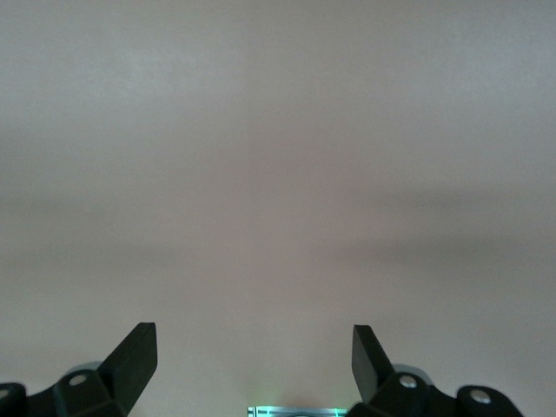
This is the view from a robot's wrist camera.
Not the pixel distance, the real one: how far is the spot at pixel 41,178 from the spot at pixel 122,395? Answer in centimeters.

56 centimeters

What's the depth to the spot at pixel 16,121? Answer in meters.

0.53 meters

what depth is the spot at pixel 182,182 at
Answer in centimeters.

54 centimeters

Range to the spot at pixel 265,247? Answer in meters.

0.56 meters

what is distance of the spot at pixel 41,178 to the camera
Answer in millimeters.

549 millimeters

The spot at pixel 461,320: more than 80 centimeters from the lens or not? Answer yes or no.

No

